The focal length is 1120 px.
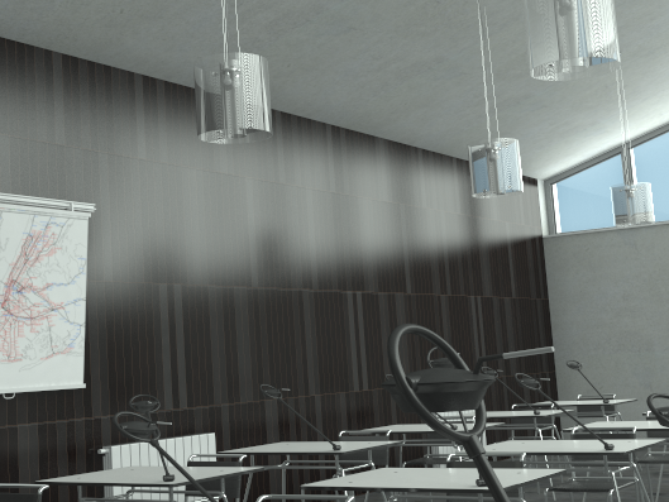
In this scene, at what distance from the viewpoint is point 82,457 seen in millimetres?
7033

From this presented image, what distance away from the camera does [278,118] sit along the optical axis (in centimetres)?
931

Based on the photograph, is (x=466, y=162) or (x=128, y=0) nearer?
(x=128, y=0)

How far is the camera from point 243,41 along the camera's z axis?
7929 millimetres

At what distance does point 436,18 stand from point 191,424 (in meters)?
3.55

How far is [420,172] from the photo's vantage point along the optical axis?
11.3 meters

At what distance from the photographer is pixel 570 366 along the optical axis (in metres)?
10.4

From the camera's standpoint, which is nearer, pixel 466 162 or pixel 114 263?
pixel 114 263

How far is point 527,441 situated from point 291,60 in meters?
3.60

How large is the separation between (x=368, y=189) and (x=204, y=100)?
17.3ft

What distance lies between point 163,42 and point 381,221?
3531 mm

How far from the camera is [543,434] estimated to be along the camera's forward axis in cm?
1309

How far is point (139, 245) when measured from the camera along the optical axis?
7681mm

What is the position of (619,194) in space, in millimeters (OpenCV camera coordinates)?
(2571, -516, 10184)

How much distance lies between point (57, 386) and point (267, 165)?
296 cm

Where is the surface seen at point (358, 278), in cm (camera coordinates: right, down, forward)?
(21, 25, 1005)

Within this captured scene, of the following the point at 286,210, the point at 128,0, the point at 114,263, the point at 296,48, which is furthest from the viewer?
the point at 286,210

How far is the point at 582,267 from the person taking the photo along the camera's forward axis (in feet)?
44.3

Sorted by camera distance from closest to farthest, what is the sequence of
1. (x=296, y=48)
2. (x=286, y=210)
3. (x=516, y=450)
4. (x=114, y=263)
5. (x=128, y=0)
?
(x=516, y=450)
(x=128, y=0)
(x=114, y=263)
(x=296, y=48)
(x=286, y=210)

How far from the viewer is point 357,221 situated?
33.3 feet

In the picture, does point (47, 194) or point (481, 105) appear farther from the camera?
point (481, 105)

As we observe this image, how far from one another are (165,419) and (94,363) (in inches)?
30.2

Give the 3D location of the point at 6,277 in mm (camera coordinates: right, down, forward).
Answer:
(-1908, 154, 6501)
